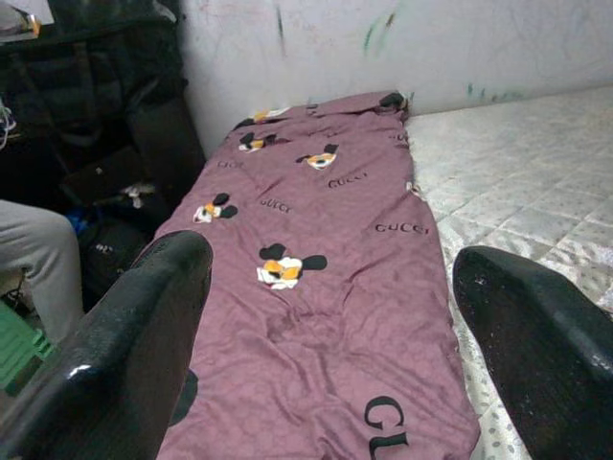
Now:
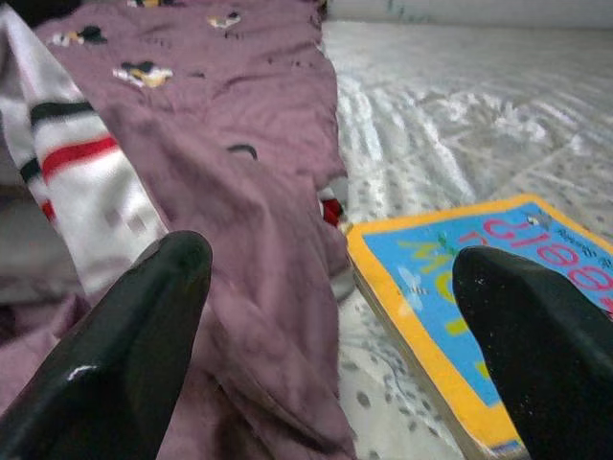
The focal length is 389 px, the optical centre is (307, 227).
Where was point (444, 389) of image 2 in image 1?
out of view
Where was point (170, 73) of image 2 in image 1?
[299, 263]
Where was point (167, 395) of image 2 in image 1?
on the gripper
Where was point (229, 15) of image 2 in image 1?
[326, 149]
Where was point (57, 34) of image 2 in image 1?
[200, 208]
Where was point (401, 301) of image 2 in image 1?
out of view
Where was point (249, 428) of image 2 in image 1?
out of view
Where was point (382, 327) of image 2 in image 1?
out of view
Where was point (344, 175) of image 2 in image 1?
[478, 432]
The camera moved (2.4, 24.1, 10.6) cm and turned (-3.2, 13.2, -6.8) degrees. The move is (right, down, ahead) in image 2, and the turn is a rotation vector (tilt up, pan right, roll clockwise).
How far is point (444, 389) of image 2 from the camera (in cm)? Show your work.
In image 1: out of view, so can't triangulate
Depth by eye ≈ 18.4 cm
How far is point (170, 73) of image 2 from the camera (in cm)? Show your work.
In image 1: (299, 263)
Lens distortion: small
Corrected for the turn = (299, 263) rotated by (3.2, -13.2, 6.8) degrees = (205, 235)
Parallax in y = 235 - 73 = 162 px
Pixels from centre = 235 - 227 = 8 px
Depth = (focal length · move down - pixels from centre · move ahead) / parallax = (389 · 24.1 - 8 · 10.6) / 162 = (9374.9 - 84.8) / 162 = 9290.1 / 162 = 57.3 cm
